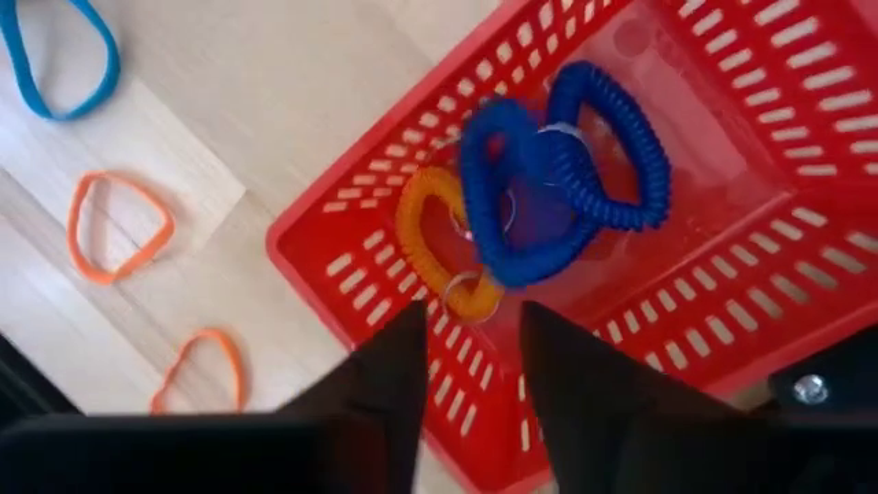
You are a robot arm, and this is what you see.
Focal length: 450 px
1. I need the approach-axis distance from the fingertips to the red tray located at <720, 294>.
Roughly 31 millimeters.
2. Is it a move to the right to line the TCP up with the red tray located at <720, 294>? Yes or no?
Yes.
